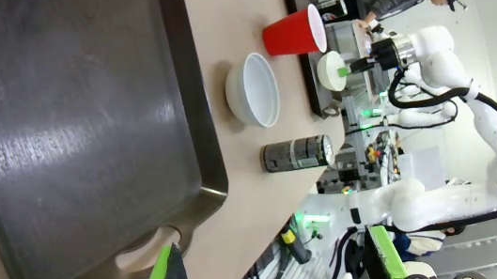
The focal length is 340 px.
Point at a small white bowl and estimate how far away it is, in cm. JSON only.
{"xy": [245, 101], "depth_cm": 45.9}
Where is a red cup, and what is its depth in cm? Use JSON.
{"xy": [300, 34], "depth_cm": 57.7}
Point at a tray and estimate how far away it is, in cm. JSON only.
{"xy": [93, 151], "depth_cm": 29.0}
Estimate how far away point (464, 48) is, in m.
3.626
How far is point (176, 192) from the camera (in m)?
0.383
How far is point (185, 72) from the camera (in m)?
0.409
